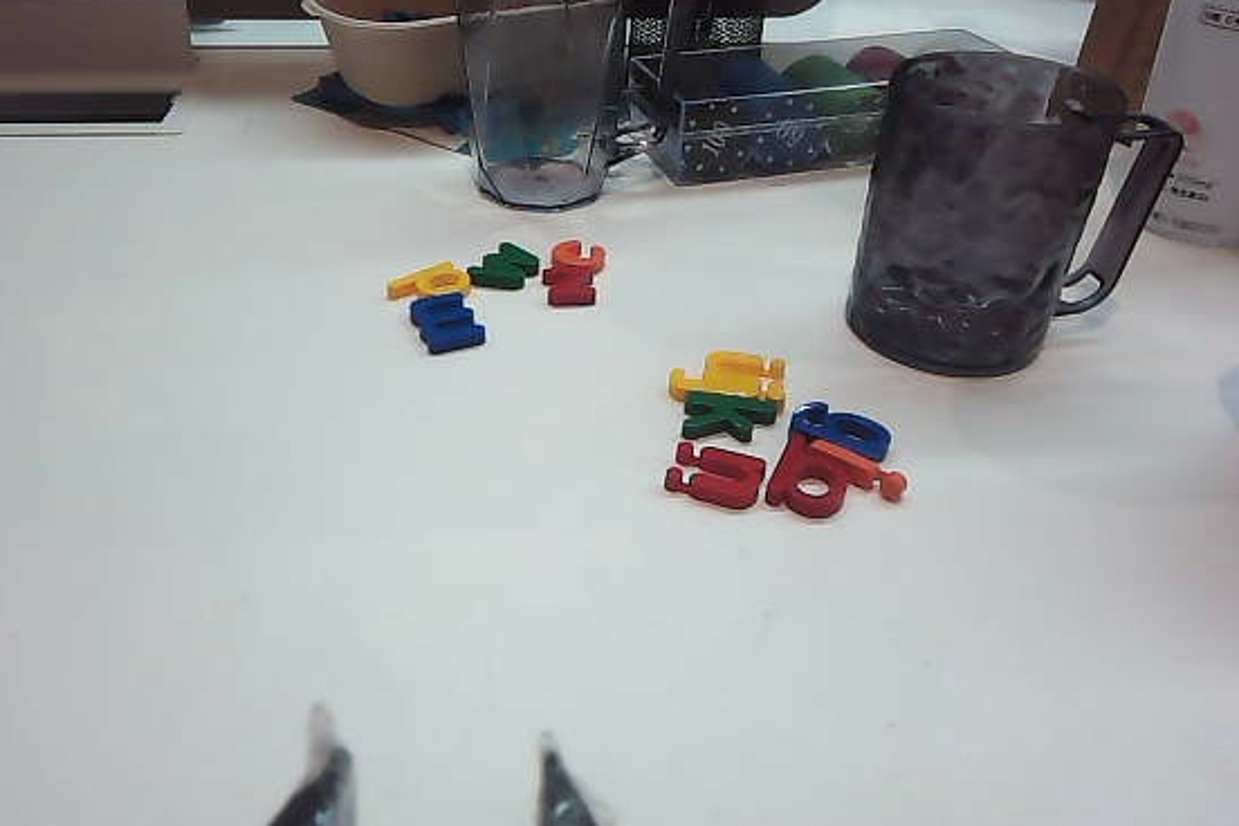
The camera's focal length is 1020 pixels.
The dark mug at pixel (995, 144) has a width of 102 mm.
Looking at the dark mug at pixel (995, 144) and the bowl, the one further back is the bowl.
